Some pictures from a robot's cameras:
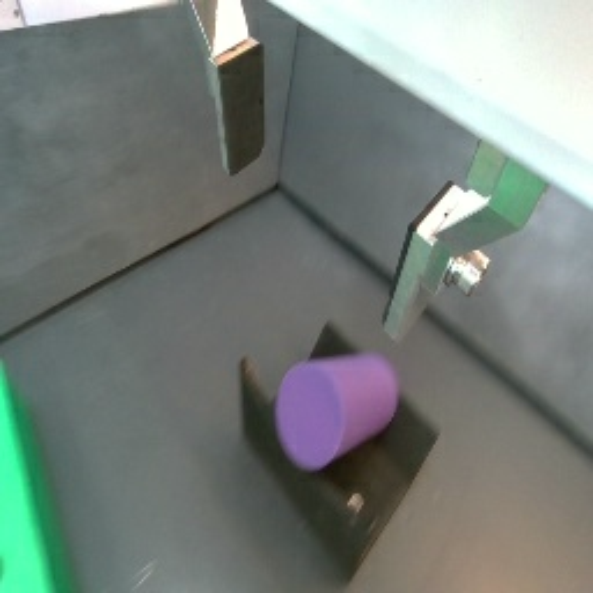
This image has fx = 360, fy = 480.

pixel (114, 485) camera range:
28.1 centimeters
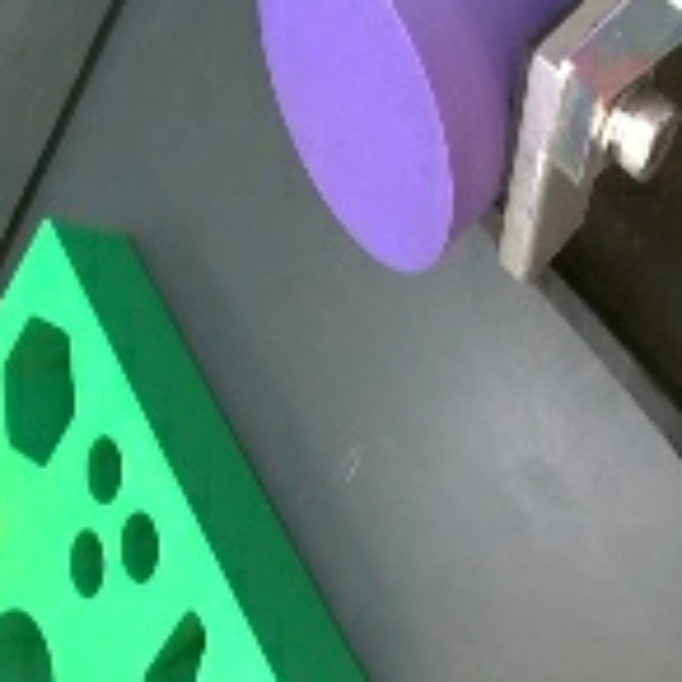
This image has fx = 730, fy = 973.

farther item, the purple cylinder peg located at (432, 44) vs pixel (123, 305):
pixel (123, 305)
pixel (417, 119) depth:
11.8 centimeters
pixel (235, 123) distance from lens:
35.7 centimeters
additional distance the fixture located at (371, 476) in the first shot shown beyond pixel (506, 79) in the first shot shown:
22.8 centimeters
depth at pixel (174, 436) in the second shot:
32.0 centimeters
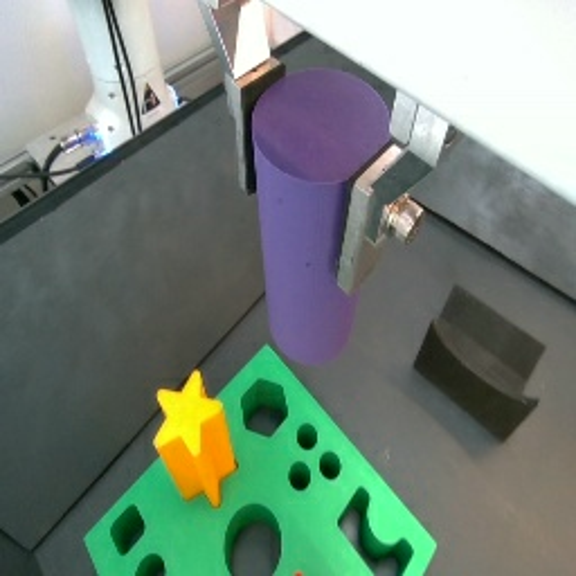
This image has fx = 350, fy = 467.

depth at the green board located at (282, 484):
34.3 centimeters
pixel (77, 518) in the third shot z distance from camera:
37.4 centimeters
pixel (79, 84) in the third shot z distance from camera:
77.2 centimeters
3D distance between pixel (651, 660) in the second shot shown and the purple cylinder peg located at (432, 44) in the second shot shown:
20.8 centimeters
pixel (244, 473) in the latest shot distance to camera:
34.8 centimeters
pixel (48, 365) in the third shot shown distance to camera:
35.8 centimeters
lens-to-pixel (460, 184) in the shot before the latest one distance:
12.0 centimeters
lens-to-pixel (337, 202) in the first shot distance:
47.2 centimeters
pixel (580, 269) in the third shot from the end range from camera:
34.1 centimeters
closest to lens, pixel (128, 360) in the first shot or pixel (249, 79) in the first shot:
pixel (249, 79) in the first shot
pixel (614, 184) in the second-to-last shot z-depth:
25.8 centimeters
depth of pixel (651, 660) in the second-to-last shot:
25.5 centimeters
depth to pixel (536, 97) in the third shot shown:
5.9 centimeters
